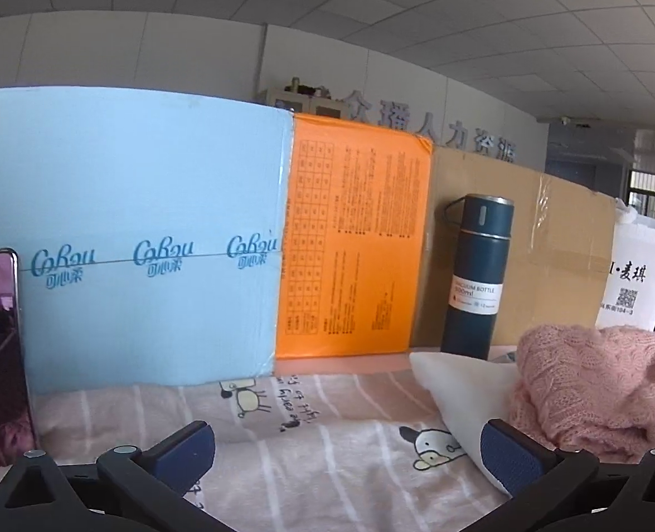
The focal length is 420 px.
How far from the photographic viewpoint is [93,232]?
0.955 feet

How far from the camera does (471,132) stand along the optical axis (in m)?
5.019

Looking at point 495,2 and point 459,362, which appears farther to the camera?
point 495,2

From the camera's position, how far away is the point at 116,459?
3.32 inches

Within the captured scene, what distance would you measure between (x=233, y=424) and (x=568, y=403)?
0.264 meters

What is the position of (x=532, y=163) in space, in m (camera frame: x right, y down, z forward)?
(3.028, -1.628, 5.602)

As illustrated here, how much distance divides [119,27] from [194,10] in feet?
2.386

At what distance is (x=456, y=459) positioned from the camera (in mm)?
293

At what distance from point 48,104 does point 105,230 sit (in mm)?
115

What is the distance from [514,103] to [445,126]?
128.5cm

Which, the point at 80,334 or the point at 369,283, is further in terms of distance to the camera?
the point at 369,283

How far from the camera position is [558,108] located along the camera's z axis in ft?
15.589

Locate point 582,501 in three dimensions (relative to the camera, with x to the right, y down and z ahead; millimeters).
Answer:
(59, 52, 71)

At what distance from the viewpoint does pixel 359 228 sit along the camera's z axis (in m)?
0.495

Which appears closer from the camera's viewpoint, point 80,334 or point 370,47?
point 80,334

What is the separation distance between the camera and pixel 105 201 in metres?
0.293

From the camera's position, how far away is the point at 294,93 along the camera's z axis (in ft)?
11.842

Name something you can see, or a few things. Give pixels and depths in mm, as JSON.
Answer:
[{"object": "striped cartoon-print cloth", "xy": [324, 464], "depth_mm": 263}, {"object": "white garment", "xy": [465, 391], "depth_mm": 318}]
